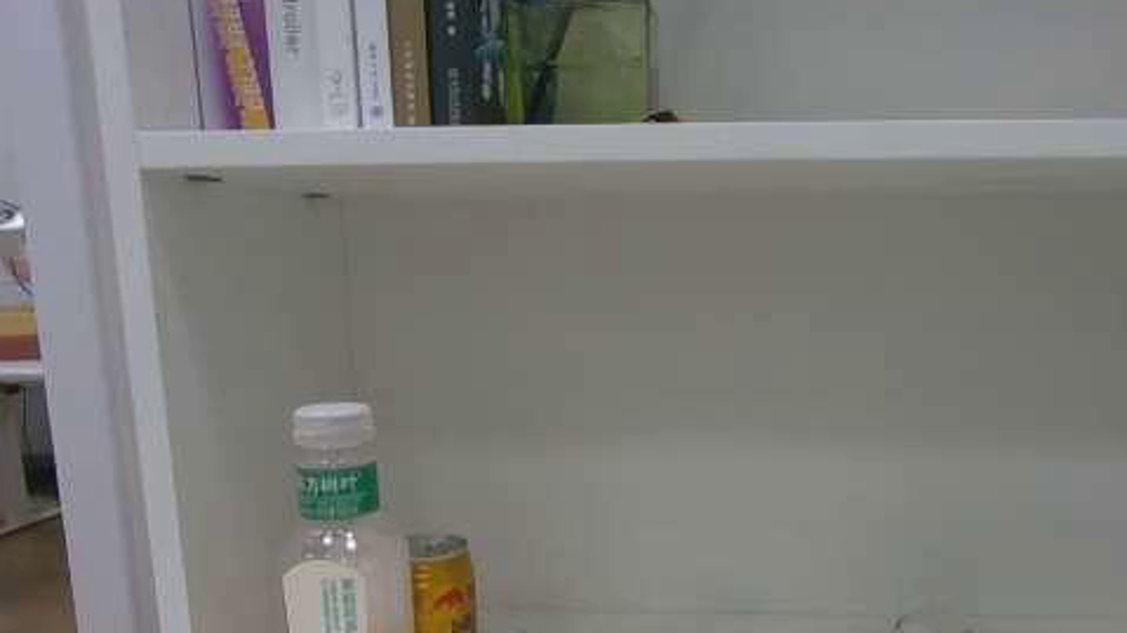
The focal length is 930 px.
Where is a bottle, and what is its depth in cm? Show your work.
Position in the image: (349, 568)
Edge pixels: (285, 558), (402, 550)
Span in pixels = √((402 - 285)² + (558 - 550)²) = 117 px
Real span ≈ 5.9 cm
Distance = focal length × real span / span in pixels = 930 × 5.9 / 117 = 46.9 cm
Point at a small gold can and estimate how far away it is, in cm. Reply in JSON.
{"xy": [443, 577], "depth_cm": 60.8}
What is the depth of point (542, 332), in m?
0.714
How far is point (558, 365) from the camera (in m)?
0.718
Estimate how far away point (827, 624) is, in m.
0.718
